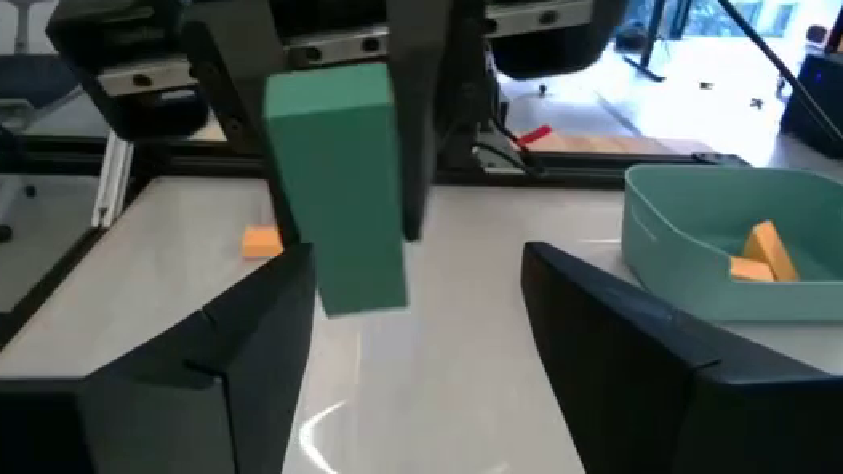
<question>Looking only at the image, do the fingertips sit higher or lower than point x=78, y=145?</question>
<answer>Lower.</answer>
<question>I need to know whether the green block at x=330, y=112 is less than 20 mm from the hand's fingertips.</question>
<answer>No.</answer>
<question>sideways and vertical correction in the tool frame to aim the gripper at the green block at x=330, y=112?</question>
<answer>Left 21 mm, then up 32 mm.</answer>
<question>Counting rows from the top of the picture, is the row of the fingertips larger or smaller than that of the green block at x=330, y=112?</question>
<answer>Larger.</answer>
